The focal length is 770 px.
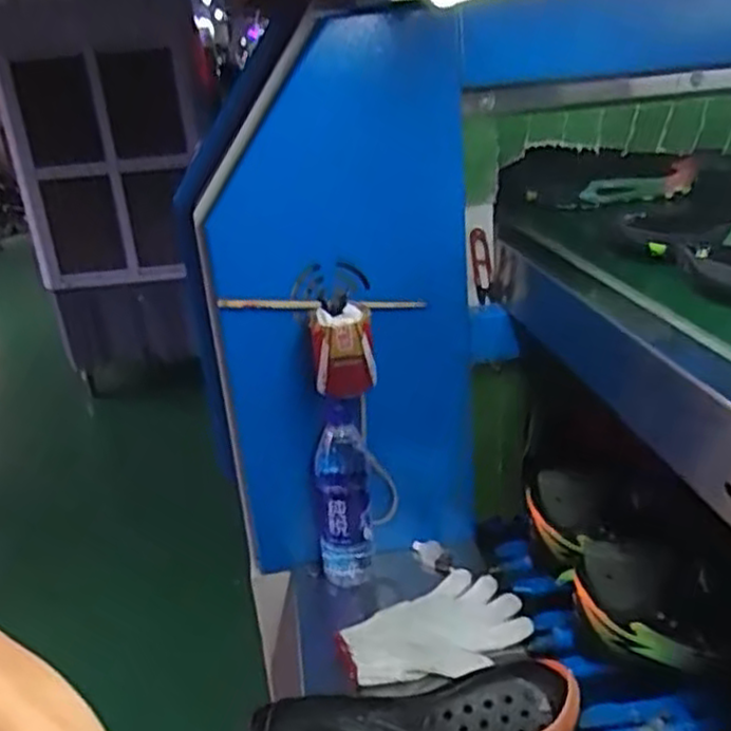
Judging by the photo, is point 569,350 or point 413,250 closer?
point 569,350

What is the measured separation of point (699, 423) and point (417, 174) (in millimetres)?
458

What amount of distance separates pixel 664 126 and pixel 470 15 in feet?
0.910

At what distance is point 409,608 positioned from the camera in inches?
33.18

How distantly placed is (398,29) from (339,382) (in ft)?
1.197

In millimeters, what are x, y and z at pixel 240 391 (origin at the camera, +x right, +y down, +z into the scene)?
(-147, 30, 902)

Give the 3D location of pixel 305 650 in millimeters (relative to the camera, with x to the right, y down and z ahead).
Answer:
(-73, 348, 942)

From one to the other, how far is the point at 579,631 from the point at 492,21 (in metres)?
0.651

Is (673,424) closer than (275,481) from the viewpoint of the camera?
Yes

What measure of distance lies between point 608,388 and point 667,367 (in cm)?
8.9

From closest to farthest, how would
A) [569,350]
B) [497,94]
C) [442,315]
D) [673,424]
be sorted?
[673,424] < [569,350] < [497,94] < [442,315]

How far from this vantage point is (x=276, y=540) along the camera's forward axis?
3.158 feet

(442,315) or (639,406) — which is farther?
(442,315)

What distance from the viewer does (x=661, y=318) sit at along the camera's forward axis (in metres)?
0.601

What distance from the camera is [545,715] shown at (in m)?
0.636

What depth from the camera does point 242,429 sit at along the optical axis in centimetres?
92.6

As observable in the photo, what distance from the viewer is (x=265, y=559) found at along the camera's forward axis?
0.970 m

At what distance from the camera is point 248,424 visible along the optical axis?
3.023ft

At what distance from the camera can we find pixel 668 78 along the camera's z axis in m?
0.825

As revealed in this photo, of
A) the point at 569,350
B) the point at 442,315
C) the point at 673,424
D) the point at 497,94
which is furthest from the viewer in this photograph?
the point at 442,315

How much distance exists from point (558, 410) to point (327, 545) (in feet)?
1.060

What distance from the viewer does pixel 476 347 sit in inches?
36.41

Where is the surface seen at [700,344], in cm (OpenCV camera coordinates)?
(23.9, -1.5, 54.8)
